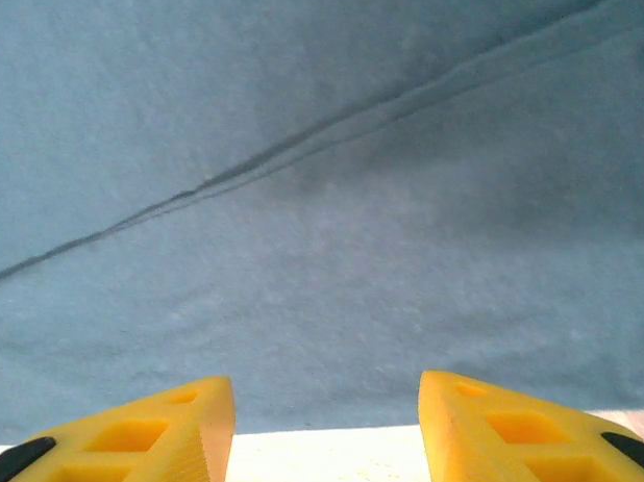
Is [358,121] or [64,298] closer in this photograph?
[358,121]

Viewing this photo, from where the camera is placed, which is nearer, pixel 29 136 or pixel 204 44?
pixel 204 44

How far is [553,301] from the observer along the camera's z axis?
0.129 m

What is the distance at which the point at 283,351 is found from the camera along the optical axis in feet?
0.554

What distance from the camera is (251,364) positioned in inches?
6.94

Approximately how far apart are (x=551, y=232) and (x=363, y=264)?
0.061 m

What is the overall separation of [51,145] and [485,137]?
0.560 ft

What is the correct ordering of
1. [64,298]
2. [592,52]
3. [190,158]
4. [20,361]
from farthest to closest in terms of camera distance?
[20,361]
[64,298]
[190,158]
[592,52]

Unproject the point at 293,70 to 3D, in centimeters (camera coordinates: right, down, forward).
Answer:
(-0.9, -5.5, 13.1)

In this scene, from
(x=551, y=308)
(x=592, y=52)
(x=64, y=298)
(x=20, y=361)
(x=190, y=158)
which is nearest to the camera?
(x=592, y=52)

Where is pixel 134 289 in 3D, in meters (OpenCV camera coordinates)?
(-0.085, 0.022, 0.183)

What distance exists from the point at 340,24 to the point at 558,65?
6.3cm

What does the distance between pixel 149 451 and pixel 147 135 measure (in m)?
0.125

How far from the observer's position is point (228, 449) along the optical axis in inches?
3.59

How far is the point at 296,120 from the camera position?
0.136 meters

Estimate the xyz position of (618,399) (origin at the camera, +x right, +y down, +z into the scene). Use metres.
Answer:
(0.098, 0.052, 0.134)

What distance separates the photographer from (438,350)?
5.81 inches

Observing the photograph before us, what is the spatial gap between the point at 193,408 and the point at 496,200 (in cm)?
10.2

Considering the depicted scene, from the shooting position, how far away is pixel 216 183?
0.153 metres

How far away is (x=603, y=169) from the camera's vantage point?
4.48 inches

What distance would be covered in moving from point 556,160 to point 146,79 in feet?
0.460

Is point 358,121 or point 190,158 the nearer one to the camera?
point 358,121

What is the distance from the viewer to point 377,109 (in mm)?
127
